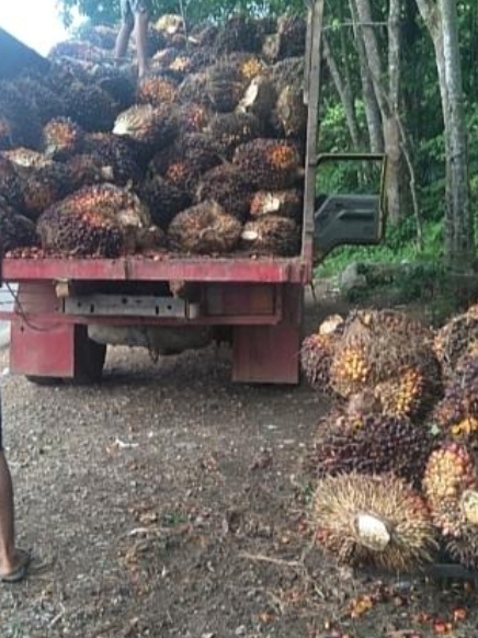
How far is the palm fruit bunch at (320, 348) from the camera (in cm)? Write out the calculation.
Edge pixels: (334, 313), (319, 390)
Real span ~ 33.4 cm
Span in the image = sqrt((334 - 319)**2 + (390 - 313)**2) = 78 px
Focal length ~ 830 px
Distance = focal length * real span / span in the image = 830 * 33.4 / 78 = 355.4 cm
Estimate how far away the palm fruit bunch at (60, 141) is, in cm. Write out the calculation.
Edge pixels: (62, 116), (62, 159)
Real span ~ 29.1 cm
Span in the image = 159 - 116 = 43 px
Distance = focal length * real span / span in the image = 830 * 29.1 / 43 = 561.7 cm
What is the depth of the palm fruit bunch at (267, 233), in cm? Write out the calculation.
Edge pixels: (241, 236), (300, 236)
Real span ~ 35.8 cm
Span in the image = 300 - 241 = 59 px
Distance = focal length * real span / span in the image = 830 * 35.8 / 59 = 503.6 cm
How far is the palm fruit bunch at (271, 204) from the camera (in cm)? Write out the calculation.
Edge pixels: (249, 204), (301, 204)
Real span ~ 32.8 cm
Span in the image = 301 - 249 = 52 px
Distance = focal length * real span / span in the image = 830 * 32.8 / 52 = 523.5 cm
